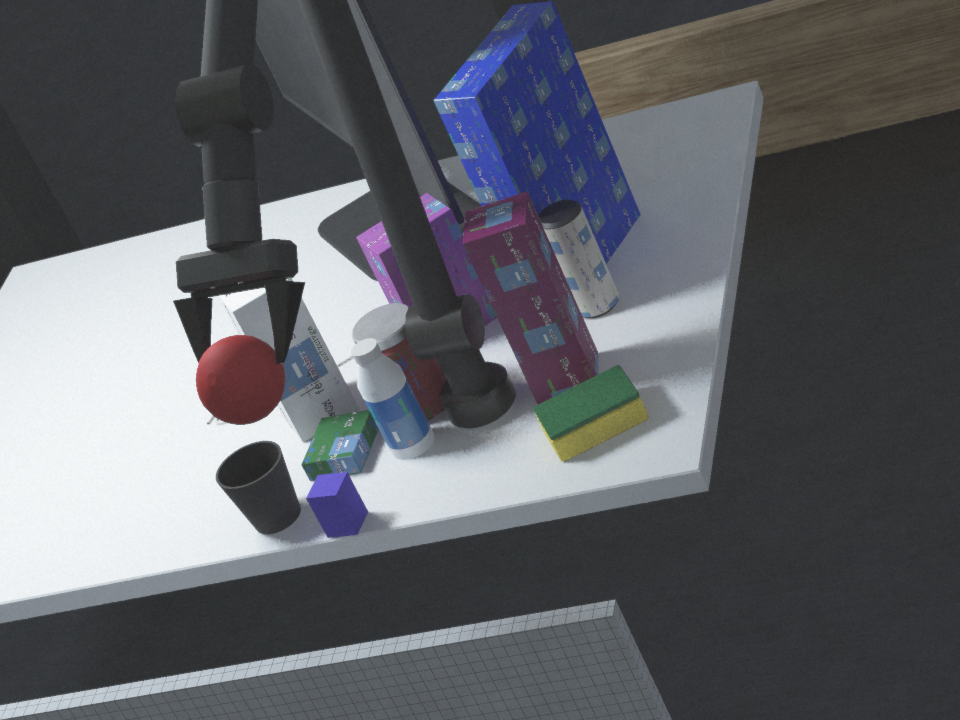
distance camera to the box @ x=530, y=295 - 8.0 ft
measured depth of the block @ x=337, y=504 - 7.9 ft
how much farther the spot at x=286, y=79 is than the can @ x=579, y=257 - 1.6 ft
